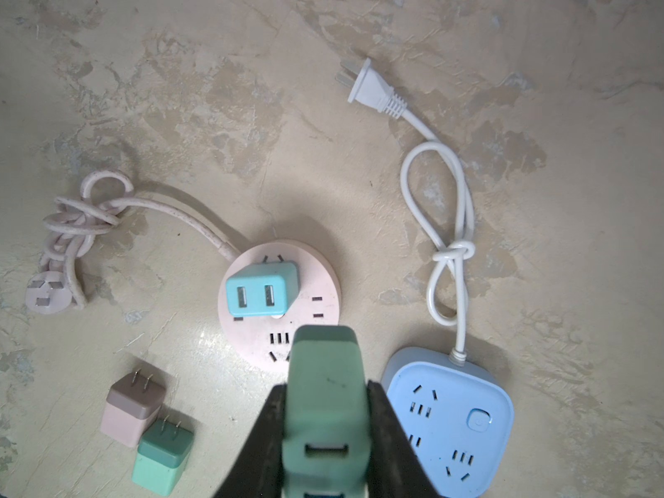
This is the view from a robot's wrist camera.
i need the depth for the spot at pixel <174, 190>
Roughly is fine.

25 cm

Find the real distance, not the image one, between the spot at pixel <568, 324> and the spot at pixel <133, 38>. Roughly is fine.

44 cm

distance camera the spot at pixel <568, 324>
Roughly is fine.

24 cm

